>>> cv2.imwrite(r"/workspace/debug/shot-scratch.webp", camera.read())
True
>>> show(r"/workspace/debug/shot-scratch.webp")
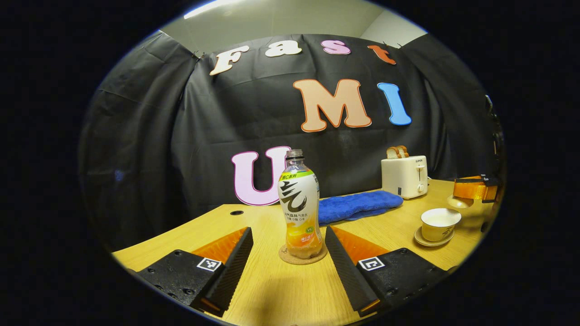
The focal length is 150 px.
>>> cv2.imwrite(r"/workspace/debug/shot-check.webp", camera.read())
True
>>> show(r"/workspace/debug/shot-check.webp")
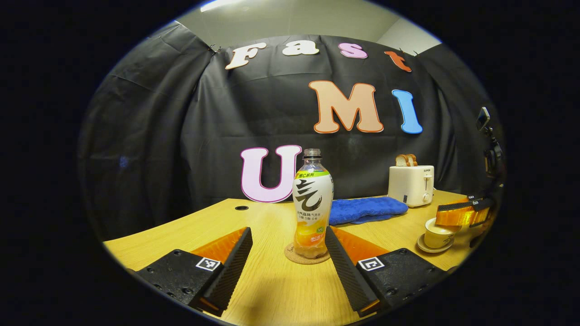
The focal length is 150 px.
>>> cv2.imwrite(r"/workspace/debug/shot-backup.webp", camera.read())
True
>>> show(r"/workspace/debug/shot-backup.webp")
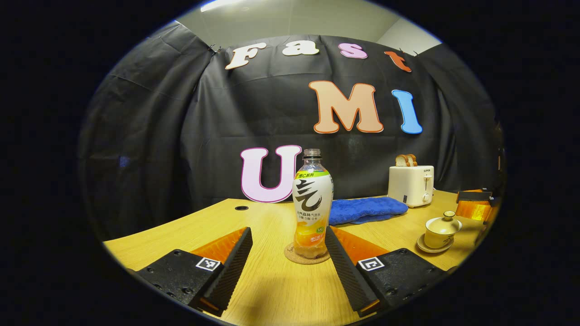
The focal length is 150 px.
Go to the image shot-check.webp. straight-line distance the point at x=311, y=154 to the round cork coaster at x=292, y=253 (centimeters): 21.1
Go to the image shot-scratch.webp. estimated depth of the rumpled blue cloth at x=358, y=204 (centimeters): 38.2
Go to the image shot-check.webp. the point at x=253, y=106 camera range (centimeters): 70.1
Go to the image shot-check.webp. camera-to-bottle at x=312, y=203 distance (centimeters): 19.3
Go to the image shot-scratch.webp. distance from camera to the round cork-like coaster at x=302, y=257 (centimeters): 20.5
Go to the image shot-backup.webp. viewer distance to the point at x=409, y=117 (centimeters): 56.6
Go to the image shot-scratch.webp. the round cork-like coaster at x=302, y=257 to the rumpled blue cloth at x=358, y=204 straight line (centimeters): 25.7
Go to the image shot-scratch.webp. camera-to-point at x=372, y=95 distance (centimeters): 60.0
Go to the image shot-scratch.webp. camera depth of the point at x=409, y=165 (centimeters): 38.7
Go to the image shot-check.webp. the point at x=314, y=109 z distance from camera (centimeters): 64.6
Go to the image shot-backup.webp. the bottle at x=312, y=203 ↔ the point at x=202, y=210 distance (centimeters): 50.9
